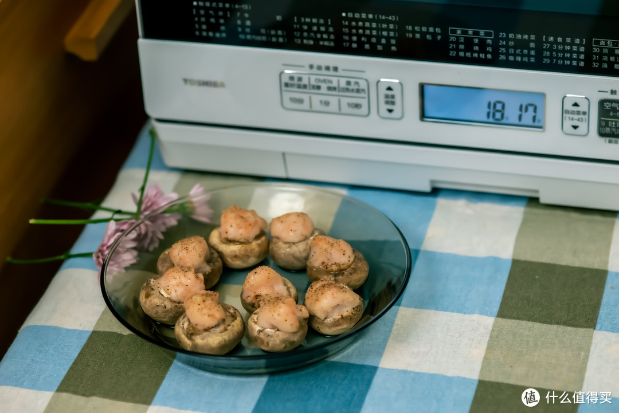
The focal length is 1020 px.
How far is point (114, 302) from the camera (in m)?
0.745
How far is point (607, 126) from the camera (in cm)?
76.5
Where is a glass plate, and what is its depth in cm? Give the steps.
Location: (230, 283)
Edge pixels: (108, 303), (408, 247)
Size in pixels = √((408 − 108)² + (303 − 247)²) = 305 px
Physical size ≈ 23.3 cm
Distance from the camera = focal length × physical size ÷ size in pixels = 1020 × 23.3 ÷ 305 = 77.9 cm
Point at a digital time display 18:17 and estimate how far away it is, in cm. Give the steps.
Location: (481, 106)
Edge pixels: (422, 101), (543, 111)
Size in pixels = √((543 − 422)² + (111 − 101)²) = 121 px
Physical size ≈ 9.4 cm
Distance from the camera = focal length × physical size ÷ size in pixels = 1020 × 9.4 ÷ 121 = 79.2 cm
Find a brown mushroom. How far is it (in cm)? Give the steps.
Location: (209, 325)
Edge pixels: (179, 317), (243, 334)
Size in pixels = √((243 − 179)² + (334 − 317)²) = 66 px
Physical size ≈ 4.6 cm
Distance from the camera = focal length × physical size ÷ size in pixels = 1020 × 4.6 ÷ 66 = 71.1 cm
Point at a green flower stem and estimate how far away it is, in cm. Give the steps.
Location: (72, 220)
Edge pixels: (29, 222), (125, 218)
Size in pixels = √((125 − 29)² + (222 − 218)²) = 96 px
Physical size ≈ 7.9 cm
Distance from the camera = focal length × physical size ÷ size in pixels = 1020 × 7.9 ÷ 96 = 83.9 cm
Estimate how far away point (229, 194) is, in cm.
84.9
